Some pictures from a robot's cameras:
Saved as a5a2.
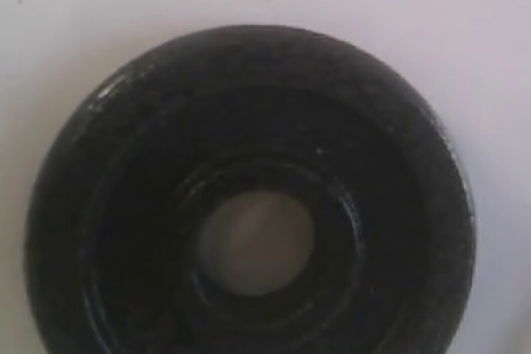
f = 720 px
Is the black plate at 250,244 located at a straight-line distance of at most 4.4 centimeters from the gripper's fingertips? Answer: yes
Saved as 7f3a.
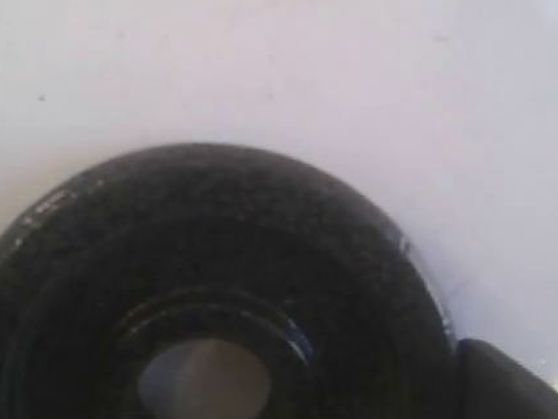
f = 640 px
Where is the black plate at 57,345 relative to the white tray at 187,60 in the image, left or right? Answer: left
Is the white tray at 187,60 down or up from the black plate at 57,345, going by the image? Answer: up
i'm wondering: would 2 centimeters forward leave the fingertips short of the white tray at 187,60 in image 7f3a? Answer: no
